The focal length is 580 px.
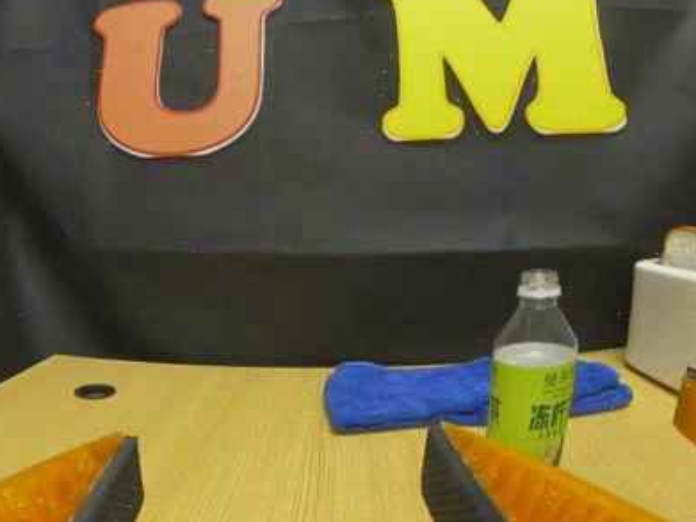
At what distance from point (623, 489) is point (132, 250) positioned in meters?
0.704

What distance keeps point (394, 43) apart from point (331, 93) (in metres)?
0.120

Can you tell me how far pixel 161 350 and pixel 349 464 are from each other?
16.63 inches

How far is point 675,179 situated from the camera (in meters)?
0.688

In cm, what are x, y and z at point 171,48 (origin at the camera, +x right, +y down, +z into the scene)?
(-26.6, -36.7, 78.3)

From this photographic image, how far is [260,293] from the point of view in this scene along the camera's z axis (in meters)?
0.765

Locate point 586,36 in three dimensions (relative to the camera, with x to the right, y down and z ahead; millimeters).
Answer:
(346, -342, 692)

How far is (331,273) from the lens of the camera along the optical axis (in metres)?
0.751

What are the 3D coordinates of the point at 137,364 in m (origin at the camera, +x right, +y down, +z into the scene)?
(-0.291, 0.171, 0.753)

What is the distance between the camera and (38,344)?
821mm

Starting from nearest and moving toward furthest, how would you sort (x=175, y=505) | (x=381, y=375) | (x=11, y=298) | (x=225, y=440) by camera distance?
(x=175, y=505)
(x=225, y=440)
(x=381, y=375)
(x=11, y=298)

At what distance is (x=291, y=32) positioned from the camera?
2.490ft

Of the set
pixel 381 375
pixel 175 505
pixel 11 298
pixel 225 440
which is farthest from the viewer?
pixel 11 298

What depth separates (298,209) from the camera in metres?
0.755

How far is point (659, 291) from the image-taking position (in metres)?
0.615

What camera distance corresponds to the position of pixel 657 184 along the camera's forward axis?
0.693 m

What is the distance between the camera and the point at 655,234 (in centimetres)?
70.0

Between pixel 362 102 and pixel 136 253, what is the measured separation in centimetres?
40.5

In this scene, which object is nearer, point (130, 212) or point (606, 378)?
point (606, 378)

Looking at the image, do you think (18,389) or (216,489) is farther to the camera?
(18,389)

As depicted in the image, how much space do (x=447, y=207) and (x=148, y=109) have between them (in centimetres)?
46.7

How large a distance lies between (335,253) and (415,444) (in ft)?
1.065

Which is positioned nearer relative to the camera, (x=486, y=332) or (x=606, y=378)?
(x=606, y=378)
